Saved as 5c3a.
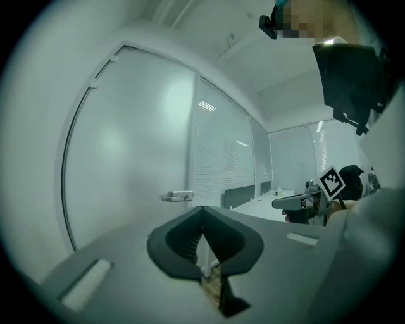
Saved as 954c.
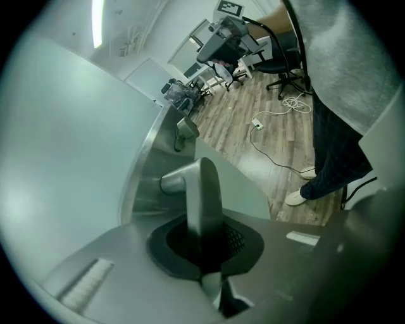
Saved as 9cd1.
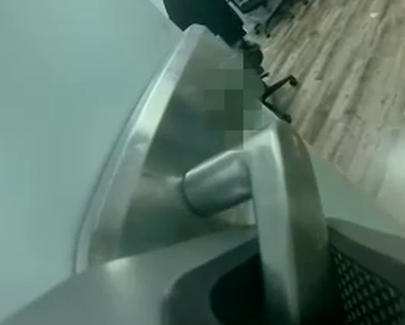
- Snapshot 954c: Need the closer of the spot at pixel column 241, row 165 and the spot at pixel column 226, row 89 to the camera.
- The spot at pixel column 241, row 165.
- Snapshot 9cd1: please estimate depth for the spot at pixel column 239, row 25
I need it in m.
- 1.326 m.
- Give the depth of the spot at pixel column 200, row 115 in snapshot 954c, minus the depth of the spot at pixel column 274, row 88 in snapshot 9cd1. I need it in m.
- 0.600 m.
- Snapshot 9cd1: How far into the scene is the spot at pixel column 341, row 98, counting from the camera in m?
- 1.149 m.
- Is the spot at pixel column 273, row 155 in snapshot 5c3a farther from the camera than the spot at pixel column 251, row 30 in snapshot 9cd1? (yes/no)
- No.
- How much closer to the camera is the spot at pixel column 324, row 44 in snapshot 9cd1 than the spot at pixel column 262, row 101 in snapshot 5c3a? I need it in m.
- 0.913 m.
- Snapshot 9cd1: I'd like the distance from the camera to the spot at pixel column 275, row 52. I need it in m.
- 2.012 m.
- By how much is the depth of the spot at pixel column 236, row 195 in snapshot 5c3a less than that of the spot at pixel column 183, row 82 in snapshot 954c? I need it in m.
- 1.699 m.
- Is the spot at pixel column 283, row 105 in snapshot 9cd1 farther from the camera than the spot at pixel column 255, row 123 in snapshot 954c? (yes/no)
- Yes.
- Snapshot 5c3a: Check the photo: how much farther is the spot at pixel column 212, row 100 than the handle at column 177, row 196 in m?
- 0.442 m.
